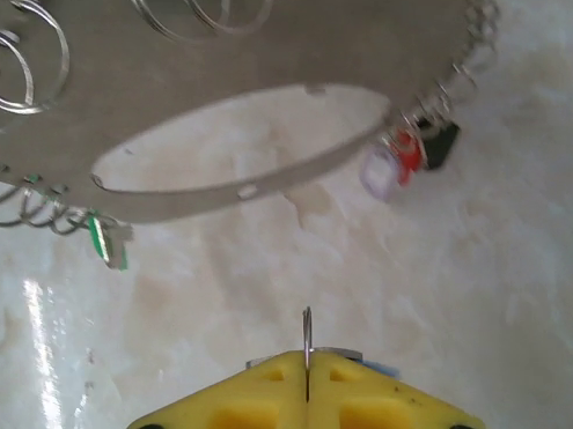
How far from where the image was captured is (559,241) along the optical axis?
0.28m

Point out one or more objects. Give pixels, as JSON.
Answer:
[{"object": "black key", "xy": [440, 145]}, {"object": "keyring", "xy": [226, 194]}, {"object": "green key", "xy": [110, 237]}]

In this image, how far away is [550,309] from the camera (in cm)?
26.5

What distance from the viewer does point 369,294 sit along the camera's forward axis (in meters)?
0.27

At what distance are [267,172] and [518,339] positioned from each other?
0.18m

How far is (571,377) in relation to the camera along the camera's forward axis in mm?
248

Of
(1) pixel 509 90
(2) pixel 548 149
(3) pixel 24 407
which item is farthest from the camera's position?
(1) pixel 509 90

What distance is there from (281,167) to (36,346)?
18.1 cm

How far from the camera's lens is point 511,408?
9.55 inches

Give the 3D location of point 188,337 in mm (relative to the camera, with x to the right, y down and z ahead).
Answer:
(-56, 70, 264)

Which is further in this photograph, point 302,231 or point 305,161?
point 305,161

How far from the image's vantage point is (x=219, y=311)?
270 millimetres

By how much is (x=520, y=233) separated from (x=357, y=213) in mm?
106

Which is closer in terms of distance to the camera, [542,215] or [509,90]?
[542,215]

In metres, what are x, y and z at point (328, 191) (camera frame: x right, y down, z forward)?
(0.028, -0.015, 0.302)

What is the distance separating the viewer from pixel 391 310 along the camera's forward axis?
0.877 feet

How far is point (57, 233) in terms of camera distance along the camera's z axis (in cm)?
29.2

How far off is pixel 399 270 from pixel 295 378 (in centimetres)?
21.1
